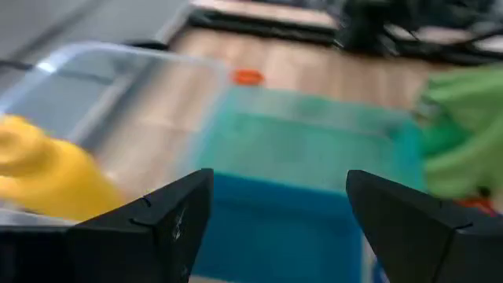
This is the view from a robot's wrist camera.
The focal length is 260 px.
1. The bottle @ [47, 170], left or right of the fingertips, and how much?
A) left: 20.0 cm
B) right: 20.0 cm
A)
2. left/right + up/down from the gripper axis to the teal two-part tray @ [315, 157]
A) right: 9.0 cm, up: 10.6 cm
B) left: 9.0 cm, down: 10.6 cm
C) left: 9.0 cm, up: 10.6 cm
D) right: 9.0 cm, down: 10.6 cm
D)
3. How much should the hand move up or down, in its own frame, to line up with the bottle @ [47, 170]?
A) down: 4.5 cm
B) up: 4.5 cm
A)
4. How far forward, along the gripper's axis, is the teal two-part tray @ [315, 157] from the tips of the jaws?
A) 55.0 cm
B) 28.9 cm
B)
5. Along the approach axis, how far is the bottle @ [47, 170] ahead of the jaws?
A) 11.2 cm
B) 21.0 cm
A)
